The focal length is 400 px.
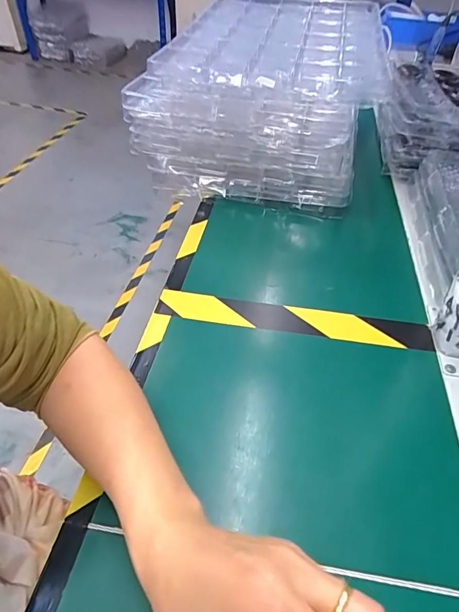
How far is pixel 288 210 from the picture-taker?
1.934 ft

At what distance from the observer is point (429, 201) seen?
0.531 metres

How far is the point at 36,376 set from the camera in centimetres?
29.4

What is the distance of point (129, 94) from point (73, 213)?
1.744 metres

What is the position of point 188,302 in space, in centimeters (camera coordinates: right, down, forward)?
(-4.5, -0.4, 44.6)

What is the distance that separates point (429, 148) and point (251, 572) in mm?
646

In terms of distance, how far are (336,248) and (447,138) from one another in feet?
0.823

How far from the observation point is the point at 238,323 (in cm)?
42.6

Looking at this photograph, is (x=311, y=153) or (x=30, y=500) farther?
(x=311, y=153)

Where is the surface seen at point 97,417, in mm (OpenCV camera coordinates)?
(-90, 76, 275)

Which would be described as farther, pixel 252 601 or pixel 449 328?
pixel 449 328

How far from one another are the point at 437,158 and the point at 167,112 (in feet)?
1.367

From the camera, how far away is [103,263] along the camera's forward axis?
5.773 feet

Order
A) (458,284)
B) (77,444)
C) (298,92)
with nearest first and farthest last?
1. (77,444)
2. (458,284)
3. (298,92)

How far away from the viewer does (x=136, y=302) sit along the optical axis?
5.112ft

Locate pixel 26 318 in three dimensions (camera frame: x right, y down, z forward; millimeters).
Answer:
(-139, 9, 279)

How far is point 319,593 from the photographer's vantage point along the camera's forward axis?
0.576 ft

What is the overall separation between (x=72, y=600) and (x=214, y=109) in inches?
19.88

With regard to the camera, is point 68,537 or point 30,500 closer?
point 68,537

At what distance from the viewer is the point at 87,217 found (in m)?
2.065

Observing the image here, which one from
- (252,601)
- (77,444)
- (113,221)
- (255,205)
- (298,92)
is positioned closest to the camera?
(252,601)

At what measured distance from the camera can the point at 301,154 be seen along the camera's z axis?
0.532 metres

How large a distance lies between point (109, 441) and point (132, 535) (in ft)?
0.198
